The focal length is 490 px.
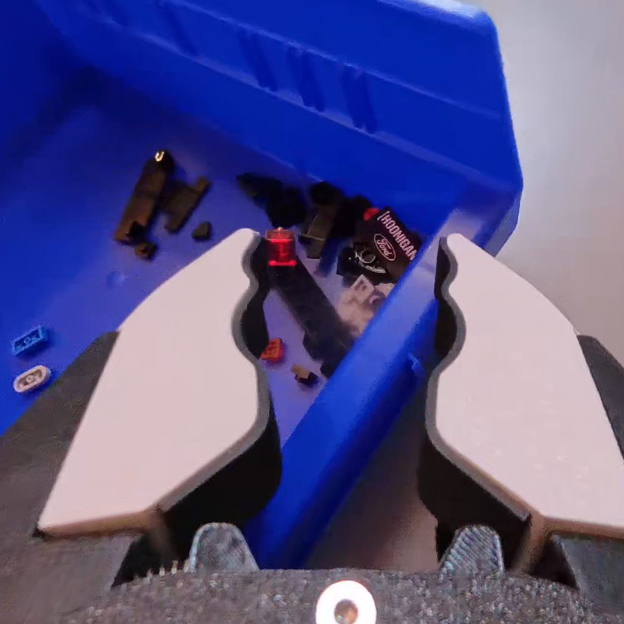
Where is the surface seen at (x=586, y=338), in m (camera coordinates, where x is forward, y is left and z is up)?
(0.088, -0.051, -0.005)

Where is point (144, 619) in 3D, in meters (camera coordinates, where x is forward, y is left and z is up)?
(0.052, 0.016, -0.030)

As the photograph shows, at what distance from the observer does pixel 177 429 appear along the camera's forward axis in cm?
7.6

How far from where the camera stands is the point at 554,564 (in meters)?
0.061

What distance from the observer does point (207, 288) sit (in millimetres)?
104

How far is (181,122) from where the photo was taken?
26.6cm

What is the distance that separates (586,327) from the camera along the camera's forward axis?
17.1cm

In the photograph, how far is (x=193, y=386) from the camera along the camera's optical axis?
0.082 meters

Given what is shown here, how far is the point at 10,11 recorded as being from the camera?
0.873ft

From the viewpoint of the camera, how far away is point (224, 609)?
5.2 centimetres

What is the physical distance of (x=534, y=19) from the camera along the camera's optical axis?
0.720ft

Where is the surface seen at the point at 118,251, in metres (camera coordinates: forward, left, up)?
(0.249, 0.093, 0.031)
